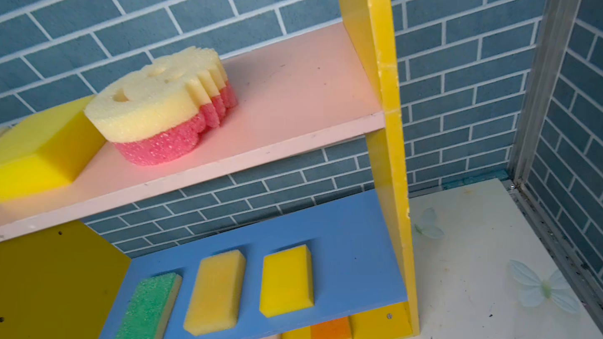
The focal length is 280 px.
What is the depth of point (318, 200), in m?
0.70
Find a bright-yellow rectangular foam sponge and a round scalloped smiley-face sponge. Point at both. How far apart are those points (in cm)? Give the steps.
Bright-yellow rectangular foam sponge: pixel (288, 291), depth: about 39.0 cm
Round scalloped smiley-face sponge: pixel (152, 113), depth: about 18.5 cm
Difference across the image: about 17.8 cm
Depth difference = 39.0 - 18.5 = 20.5 cm
Straight-line distance = sqrt(difference across the image^2 + depth difference^2) = sqrt(17.8^2 + 20.5^2) = 27.1 cm
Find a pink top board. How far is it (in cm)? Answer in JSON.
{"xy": [310, 104], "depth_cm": 22.0}
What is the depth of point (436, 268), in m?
0.55
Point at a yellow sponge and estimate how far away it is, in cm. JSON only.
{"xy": [213, 310], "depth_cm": 39.9}
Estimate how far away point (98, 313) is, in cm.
45.8
